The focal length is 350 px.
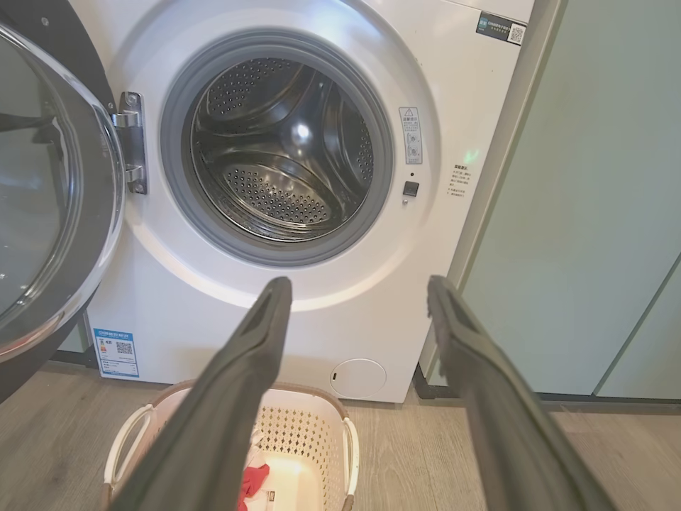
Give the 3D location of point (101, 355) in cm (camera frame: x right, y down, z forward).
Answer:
(-44.2, 18.5, 68.3)

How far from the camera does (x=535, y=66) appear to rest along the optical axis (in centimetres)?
44.6

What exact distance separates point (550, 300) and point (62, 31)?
0.793m

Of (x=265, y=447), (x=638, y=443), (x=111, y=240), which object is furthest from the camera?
(x=638, y=443)

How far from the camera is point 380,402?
0.781m

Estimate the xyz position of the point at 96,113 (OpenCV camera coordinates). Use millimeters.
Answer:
(-228, -133, 338)

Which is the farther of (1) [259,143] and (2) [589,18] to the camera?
(1) [259,143]

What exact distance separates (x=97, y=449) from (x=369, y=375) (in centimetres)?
48.4

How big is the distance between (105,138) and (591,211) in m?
0.684

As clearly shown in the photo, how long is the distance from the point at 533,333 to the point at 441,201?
0.360 meters

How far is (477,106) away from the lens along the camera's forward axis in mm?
464

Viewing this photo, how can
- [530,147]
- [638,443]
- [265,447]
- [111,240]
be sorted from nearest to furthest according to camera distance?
[111,240] → [530,147] → [265,447] → [638,443]

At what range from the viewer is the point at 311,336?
657 mm

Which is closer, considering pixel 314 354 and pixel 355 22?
pixel 355 22

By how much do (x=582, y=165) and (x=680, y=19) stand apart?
0.233 meters

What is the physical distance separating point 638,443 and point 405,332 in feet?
2.207

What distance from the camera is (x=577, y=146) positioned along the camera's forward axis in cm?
49.9

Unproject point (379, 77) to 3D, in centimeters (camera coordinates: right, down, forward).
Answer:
(5.2, -24.2, 46.5)

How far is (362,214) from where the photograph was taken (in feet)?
1.837

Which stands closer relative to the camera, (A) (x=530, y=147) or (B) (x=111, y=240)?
(B) (x=111, y=240)

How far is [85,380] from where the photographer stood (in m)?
0.740

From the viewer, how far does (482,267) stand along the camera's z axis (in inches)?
23.43

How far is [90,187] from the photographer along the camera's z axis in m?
0.401
